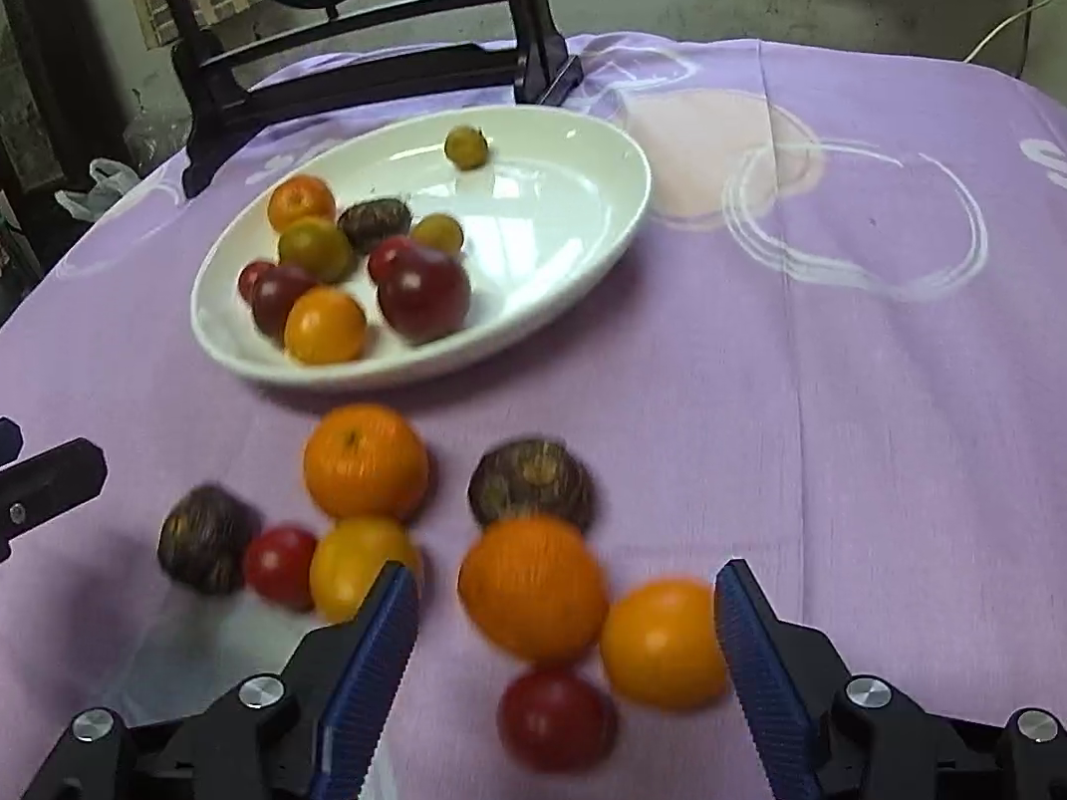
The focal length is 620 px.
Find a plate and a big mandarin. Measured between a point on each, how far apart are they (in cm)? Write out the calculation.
Plate: pixel (551, 212), depth ≈ 32.4 cm
Big mandarin: pixel (534, 594), depth ≈ 15.5 cm
Offset across the image ≈ 15.8 cm
Depth offset = 32.4 - 15.5 = 16.9 cm
Straight-line distance = √(offset across the image² + depth offset²) = √(15.8² + 16.9²) = 23.1 cm
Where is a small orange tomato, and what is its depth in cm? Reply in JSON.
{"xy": [296, 198], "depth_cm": 32.8}
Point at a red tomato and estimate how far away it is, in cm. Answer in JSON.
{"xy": [556, 720], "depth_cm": 14.4}
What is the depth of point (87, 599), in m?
0.210
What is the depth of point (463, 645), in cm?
18.5
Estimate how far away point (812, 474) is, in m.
0.203
